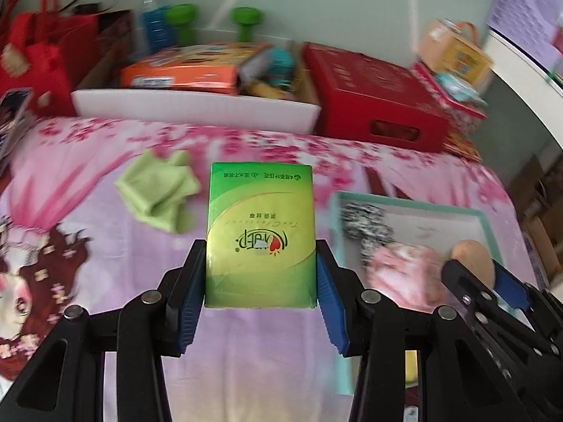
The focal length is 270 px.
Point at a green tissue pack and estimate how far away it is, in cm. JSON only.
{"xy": [259, 251], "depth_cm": 10.2}
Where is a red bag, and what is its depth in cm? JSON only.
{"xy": [44, 50], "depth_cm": 29.2}
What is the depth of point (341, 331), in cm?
6.5
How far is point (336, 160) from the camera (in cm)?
38.1
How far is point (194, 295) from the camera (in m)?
0.08
